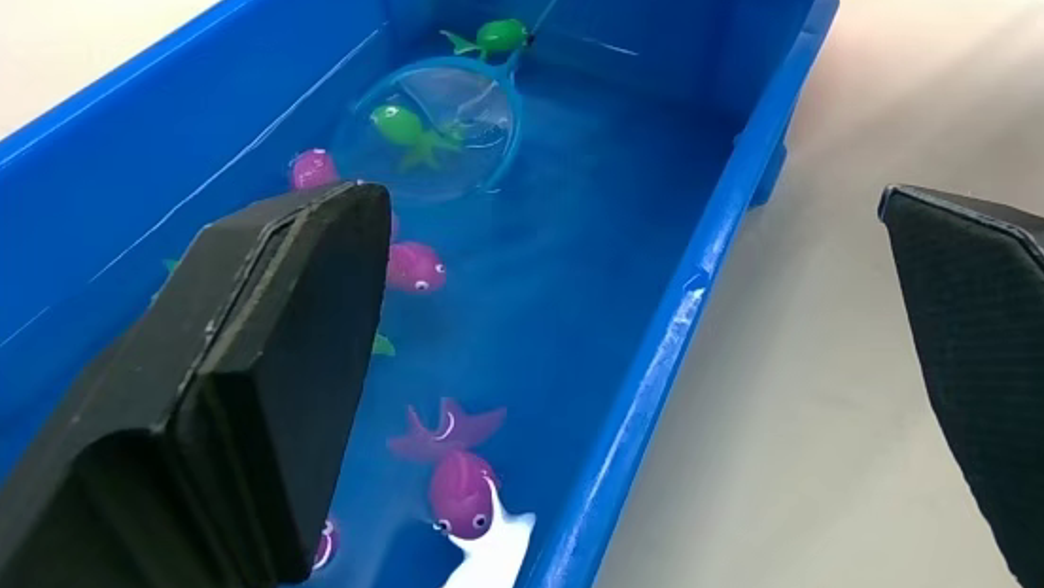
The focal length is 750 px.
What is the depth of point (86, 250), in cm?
22.3
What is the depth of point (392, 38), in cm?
32.3
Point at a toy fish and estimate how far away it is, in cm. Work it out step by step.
Position in the image: (460, 496)
Endpoints: (435, 528), (449, 399)
Size in pixels = sqrt((449 - 435)^2 + (528 - 399)^2) = 130 px
Actual size ≈ 3.7 cm
Distance = focal length * actual size / size in pixels = 750 * 3.7 / 130 = 21.3 cm
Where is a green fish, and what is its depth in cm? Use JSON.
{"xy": [498, 36], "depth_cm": 32.8}
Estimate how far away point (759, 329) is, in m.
0.261
